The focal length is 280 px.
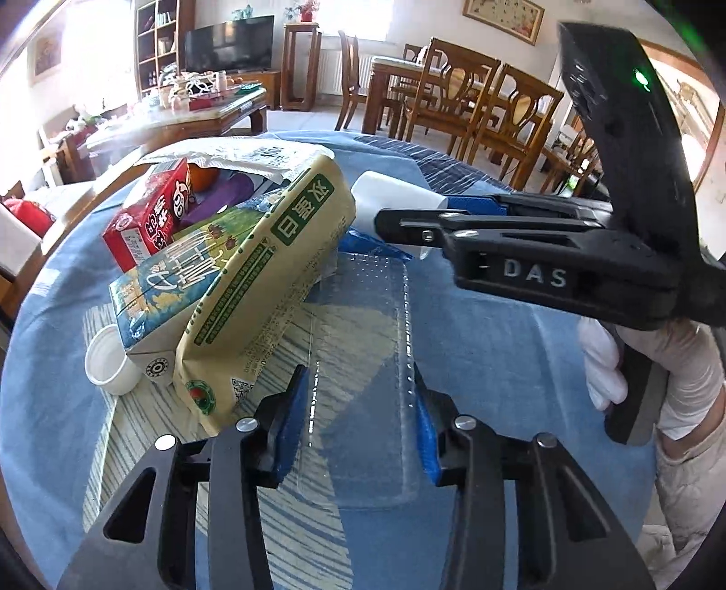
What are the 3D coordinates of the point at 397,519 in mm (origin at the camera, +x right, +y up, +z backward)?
(16, -84, -86)

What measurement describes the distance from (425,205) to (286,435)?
12.9 cm

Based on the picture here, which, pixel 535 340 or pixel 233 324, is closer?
pixel 233 324

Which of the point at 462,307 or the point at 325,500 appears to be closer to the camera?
the point at 325,500

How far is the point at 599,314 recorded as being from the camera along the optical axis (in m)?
0.065

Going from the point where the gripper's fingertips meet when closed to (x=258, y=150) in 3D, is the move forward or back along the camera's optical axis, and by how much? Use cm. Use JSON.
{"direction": "forward", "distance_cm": 6.2}

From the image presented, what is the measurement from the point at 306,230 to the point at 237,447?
83 millimetres

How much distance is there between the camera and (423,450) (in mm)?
81

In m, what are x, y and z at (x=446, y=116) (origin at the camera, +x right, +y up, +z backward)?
(0.571, 1.206, -1.454)

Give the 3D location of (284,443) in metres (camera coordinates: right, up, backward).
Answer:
(-0.022, -0.041, -0.074)

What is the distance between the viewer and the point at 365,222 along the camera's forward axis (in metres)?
0.152

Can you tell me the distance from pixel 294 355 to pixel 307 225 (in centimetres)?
5.8

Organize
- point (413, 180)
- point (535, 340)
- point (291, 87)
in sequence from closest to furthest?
point (535, 340), point (413, 180), point (291, 87)

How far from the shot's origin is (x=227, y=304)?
0.301 feet

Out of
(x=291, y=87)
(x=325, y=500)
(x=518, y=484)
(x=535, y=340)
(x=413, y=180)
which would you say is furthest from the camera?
(x=291, y=87)

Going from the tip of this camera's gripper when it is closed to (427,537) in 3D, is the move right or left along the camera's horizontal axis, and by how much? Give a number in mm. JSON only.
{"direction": "right", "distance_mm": 28}

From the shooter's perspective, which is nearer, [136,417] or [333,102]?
[136,417]

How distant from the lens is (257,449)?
6.9 centimetres

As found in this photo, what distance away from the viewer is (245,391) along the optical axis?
0.104 m

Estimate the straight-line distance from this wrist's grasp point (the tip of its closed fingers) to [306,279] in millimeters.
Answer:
51

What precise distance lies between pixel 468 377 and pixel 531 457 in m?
0.071

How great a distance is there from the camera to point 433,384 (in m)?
0.127

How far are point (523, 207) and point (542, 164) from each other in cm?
335.4

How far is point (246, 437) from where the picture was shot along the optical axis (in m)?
0.069

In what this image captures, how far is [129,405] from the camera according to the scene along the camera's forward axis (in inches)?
3.67

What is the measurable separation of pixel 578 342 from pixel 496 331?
75mm

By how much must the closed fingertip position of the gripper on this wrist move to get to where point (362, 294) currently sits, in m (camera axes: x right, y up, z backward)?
(0.002, 0.039, -0.002)
